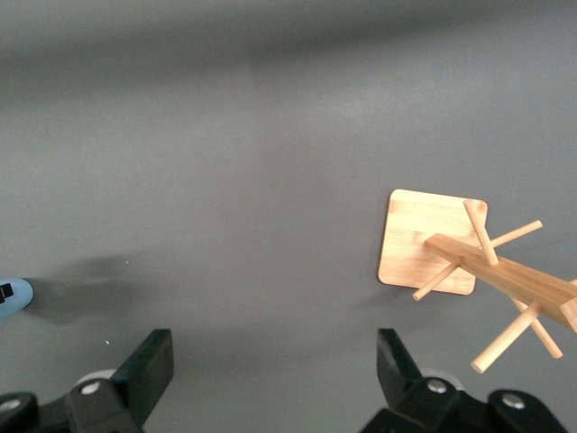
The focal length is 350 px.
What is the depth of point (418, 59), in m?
0.57
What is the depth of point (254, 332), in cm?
61.8
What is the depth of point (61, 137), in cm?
61.5
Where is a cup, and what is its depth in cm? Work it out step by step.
Position in the image: (13, 298)
Opposite edges: (16, 278), (16, 312)
Apparent size = 312 - 278 = 34 px
Actual size ≈ 6.0 cm
Distance from the camera = focal length × actual size / apparent size = 350 × 6.0 / 34 = 61.8 cm
